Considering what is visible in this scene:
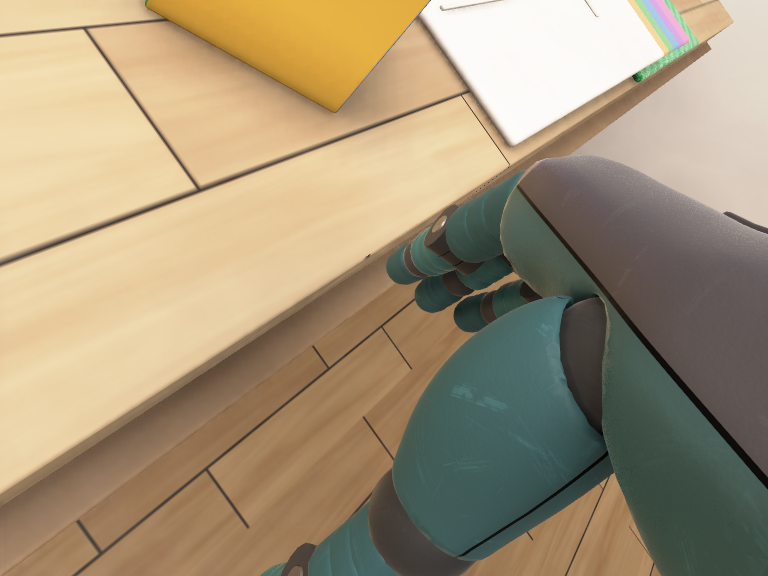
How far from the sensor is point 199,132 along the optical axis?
23.8cm

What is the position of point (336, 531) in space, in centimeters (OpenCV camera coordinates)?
(-1.0, 5.0, 11.5)

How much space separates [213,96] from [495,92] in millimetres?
219

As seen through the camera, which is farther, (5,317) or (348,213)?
(348,213)

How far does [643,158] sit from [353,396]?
1.312 meters

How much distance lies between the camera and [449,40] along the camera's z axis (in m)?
0.388

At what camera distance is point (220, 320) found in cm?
20.9

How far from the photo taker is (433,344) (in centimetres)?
134.5

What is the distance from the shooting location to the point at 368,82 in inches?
12.81

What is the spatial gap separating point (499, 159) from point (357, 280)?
5.17 inches

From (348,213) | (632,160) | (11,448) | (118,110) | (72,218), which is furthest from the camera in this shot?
(632,160)

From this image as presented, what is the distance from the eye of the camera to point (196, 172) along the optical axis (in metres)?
0.229

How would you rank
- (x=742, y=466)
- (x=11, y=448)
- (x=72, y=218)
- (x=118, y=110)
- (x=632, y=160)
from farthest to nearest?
1. (x=632, y=160)
2. (x=118, y=110)
3. (x=72, y=218)
4. (x=11, y=448)
5. (x=742, y=466)

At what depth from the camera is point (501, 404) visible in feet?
0.269

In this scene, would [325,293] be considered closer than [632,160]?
Yes

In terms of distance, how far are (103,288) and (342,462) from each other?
0.944m

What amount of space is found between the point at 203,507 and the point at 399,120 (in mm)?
778

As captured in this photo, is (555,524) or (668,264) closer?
(668,264)

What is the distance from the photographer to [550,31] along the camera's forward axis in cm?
49.7

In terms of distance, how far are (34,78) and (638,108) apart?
1.897m

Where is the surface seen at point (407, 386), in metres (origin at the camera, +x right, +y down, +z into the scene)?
(0.052, 0.219, 1.244)

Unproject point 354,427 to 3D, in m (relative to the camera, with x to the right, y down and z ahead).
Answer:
(-0.059, 0.279, 1.118)

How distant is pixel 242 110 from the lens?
25.8 cm
